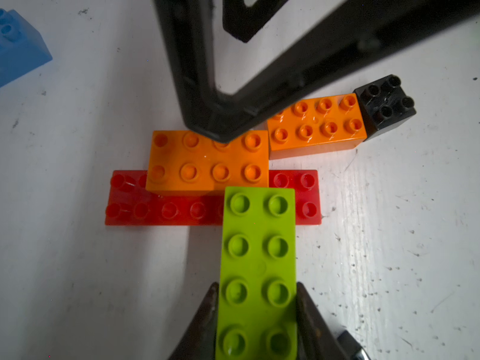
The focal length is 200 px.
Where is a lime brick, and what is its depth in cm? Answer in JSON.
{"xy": [256, 333], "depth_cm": 7.7}
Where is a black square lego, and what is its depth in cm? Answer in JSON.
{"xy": [386, 108], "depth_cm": 13.3}
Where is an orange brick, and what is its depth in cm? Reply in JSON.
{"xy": [196, 165], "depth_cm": 10.4}
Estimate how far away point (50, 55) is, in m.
0.165
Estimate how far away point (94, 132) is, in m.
0.151
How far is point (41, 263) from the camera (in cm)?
13.0
